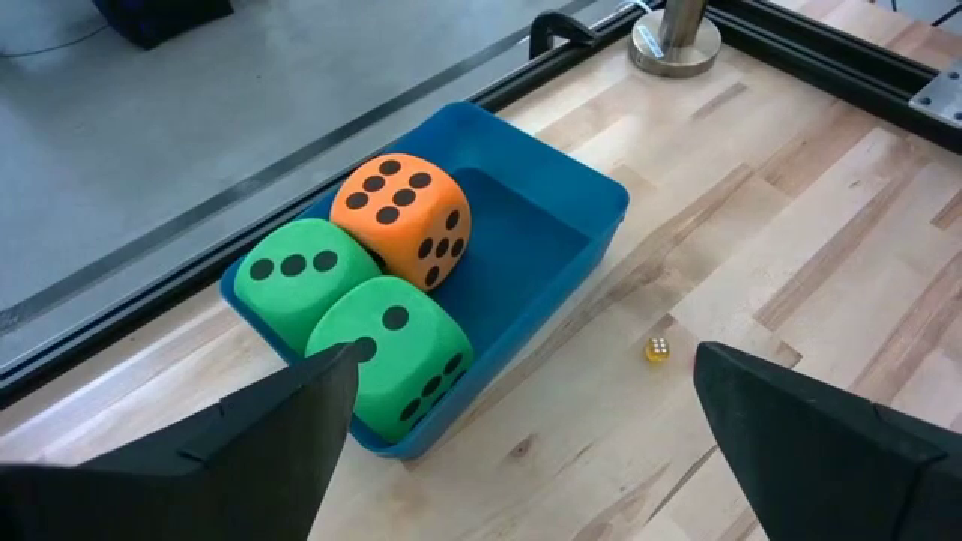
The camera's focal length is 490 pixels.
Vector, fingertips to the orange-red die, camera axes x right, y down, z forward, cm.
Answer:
[-6.7, -5.8, 22.7]
